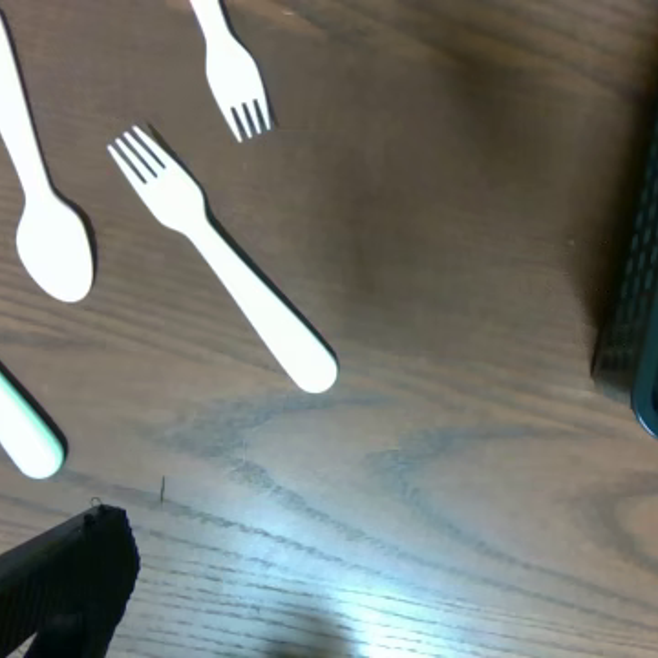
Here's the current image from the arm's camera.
I'm teleoperating. How do I nudge the gripper in its own frame to get to the lone spoon seen at x=26, y=167? -> left by 19.1 centimeters, up by 1.5 centimeters, forward by 23.4 centimeters
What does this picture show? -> It shows white forks and a spoon scattered on a brown wood-grain surface, with dark objects partly in view at the edges.
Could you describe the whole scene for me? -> Looking down at a brown wood-grain surface, there are two white forks, a white spoon and the rounded end of a pale greenish-white item at the left edge. A dark textured object with a bluish rim is cut off at the right edge, and a black gripper finger pokes in at the bottom left. Bright light reflects off the surface near the bottom.
